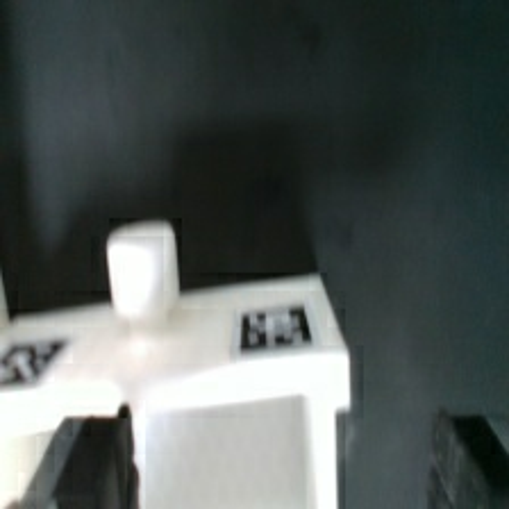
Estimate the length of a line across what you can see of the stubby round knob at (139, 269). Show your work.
Actual size ≈ 1.9 cm
Edge pixels: (110, 273), (178, 266)
Apparent size = √((178 − 110)² + (273 − 266)²) = 68 px
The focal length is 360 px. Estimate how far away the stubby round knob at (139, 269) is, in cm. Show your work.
Distance = focal length × actual size ÷ apparent size = 360 × 1.9 ÷ 68 = 10.1 cm
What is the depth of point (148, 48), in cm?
12.0
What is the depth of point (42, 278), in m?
0.132
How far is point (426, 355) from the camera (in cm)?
13.7
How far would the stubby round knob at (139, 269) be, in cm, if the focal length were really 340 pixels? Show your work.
Distance = focal length × actual size ÷ apparent size = 340 × 1.9 ÷ 68 = 9.5 cm
